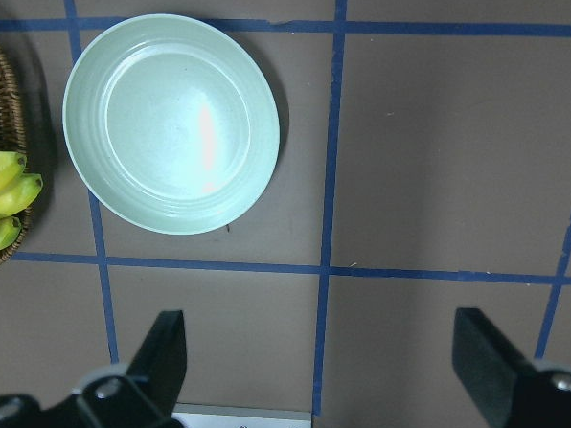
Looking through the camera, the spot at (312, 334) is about 50 cm away.
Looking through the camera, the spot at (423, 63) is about 39 cm away.
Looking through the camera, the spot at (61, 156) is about 45 cm away.
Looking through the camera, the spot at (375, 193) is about 44 cm away.
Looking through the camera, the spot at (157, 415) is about 9 cm away.
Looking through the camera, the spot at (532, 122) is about 40 cm away.
